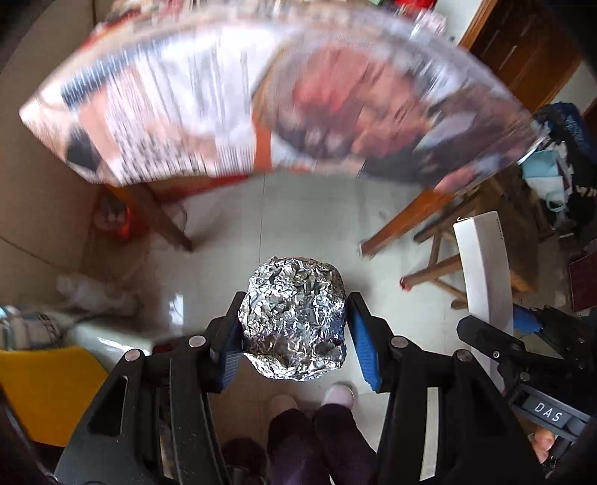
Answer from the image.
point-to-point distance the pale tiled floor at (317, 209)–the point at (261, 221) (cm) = 22.4
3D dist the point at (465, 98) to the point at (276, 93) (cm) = 22.9
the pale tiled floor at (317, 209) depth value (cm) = 89.5
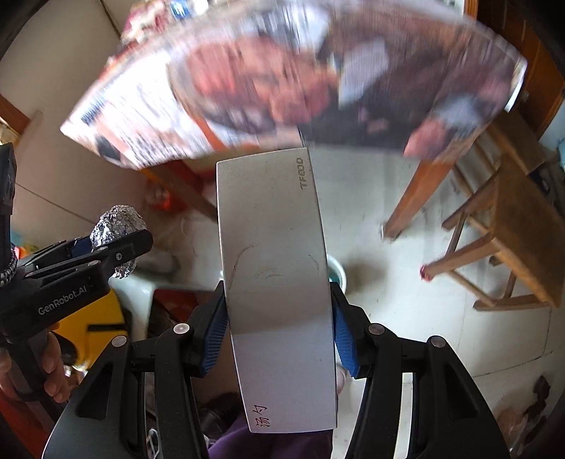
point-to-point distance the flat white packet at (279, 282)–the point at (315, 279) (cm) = 1.7
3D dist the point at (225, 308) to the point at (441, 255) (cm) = 84.2
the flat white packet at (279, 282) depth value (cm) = 10.1
